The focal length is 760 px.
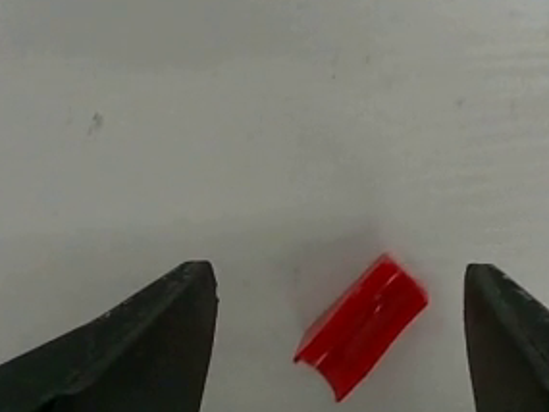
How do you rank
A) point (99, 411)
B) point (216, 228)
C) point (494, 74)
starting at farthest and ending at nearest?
1. point (216, 228)
2. point (494, 74)
3. point (99, 411)

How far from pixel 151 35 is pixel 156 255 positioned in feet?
0.185

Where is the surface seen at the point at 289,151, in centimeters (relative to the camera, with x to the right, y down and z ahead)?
(0.4, -1.4, 19.2)

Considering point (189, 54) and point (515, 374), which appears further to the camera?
point (189, 54)

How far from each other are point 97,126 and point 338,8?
69 millimetres

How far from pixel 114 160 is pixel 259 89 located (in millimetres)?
42

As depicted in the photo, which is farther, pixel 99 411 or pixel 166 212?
pixel 166 212

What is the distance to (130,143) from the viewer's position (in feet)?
0.656

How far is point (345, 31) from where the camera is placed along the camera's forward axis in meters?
0.184

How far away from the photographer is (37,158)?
0.674ft

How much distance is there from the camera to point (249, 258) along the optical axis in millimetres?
199

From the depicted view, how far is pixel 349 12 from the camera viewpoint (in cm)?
18.3

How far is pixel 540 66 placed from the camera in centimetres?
17.6

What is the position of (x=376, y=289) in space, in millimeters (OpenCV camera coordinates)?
(26, 21, 189)

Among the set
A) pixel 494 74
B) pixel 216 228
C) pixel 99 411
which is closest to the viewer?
pixel 99 411

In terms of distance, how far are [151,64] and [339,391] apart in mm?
97

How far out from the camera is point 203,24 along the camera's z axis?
0.191m

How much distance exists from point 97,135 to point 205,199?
0.032 m

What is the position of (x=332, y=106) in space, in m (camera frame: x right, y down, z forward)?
(0.015, -0.025, 0.188)

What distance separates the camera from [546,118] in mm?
178

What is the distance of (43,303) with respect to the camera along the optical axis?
21.2 cm

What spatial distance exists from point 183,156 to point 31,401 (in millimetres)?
119

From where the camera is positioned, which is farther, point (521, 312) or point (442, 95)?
point (442, 95)
